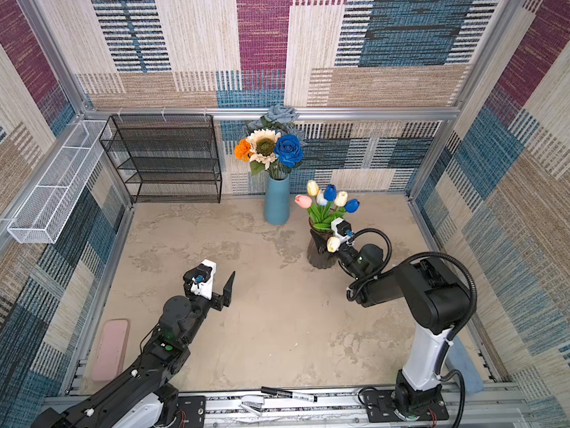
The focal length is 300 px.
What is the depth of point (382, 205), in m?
1.22
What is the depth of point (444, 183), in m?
1.08
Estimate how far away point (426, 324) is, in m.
0.54
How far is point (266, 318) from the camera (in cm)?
90.7
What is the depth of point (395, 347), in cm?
85.5
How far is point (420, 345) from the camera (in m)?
0.60
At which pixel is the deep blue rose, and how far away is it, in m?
(290, 149), 0.706 m
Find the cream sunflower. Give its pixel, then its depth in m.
(263, 146), 0.780 m
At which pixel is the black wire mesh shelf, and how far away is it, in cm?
(166, 159), 113.0 cm
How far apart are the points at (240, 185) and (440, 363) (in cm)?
90.2
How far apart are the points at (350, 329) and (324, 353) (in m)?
0.11
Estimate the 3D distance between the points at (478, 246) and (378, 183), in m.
0.45
